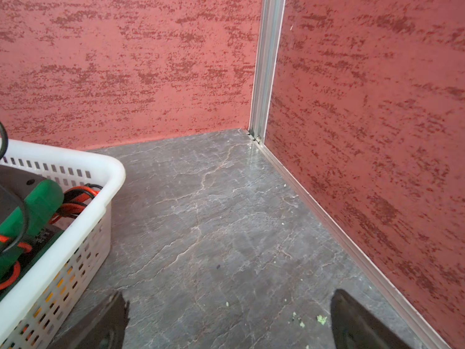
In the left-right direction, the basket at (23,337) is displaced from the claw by 14 centimetres to the left.
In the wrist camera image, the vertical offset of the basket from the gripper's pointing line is 7 centimetres down.
